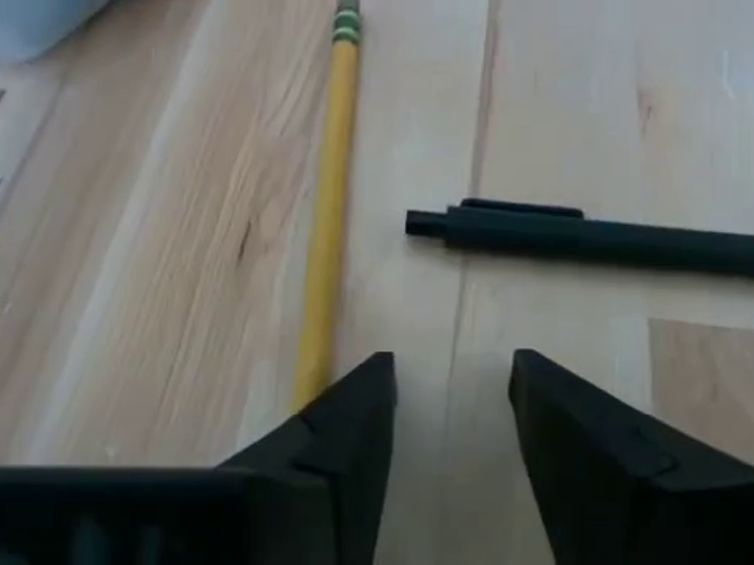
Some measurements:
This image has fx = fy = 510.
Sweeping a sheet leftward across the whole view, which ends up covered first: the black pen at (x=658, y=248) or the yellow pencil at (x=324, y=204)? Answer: the black pen
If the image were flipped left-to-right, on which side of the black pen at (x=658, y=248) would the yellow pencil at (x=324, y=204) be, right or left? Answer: right
